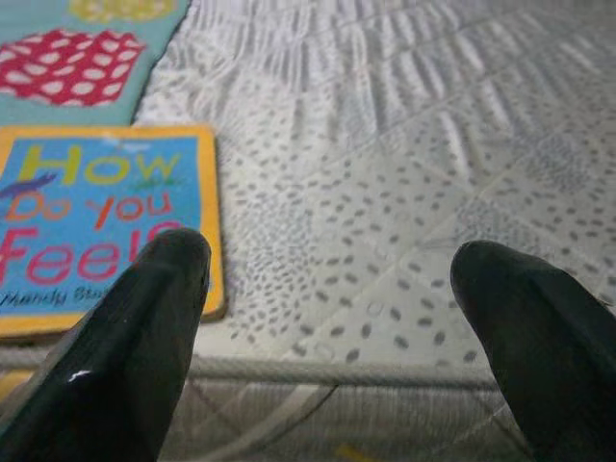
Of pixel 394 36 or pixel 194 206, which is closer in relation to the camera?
pixel 194 206

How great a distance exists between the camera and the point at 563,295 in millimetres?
69

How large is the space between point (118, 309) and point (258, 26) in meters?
0.528

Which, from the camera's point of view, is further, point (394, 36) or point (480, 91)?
point (394, 36)

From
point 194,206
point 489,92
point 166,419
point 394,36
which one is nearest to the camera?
point 166,419

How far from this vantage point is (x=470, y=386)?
210 mm

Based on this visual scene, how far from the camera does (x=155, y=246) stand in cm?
8.8

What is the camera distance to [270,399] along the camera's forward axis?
20.5 centimetres

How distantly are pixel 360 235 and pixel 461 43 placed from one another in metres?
0.380

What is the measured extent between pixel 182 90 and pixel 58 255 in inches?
8.85

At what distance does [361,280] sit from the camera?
0.250 metres

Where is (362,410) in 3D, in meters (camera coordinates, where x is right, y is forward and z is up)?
(0.029, 0.207, -0.096)

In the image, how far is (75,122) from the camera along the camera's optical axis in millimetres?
339

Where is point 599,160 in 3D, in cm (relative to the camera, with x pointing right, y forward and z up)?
(26.5, 35.2, 6.4)

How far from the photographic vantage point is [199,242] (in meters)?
0.097

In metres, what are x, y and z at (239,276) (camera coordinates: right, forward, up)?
(-0.044, 0.250, -0.030)

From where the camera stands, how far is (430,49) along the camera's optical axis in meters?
0.491

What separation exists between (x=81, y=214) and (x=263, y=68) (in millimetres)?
262

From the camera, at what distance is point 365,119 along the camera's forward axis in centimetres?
37.3

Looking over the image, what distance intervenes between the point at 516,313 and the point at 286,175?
0.832ft

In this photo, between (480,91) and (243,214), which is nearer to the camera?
(243,214)

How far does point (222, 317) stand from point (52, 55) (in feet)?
1.217

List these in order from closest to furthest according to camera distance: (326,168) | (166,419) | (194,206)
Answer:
(166,419)
(194,206)
(326,168)
